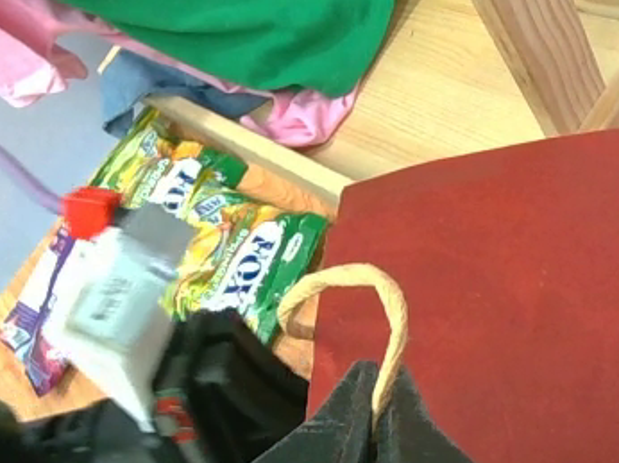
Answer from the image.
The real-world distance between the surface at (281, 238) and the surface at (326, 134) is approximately 10.7 centimetres.
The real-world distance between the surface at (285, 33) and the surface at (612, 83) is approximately 29.2 centimetres.
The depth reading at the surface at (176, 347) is 28.5 centimetres.
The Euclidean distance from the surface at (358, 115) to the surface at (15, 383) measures 43.1 centimetres.
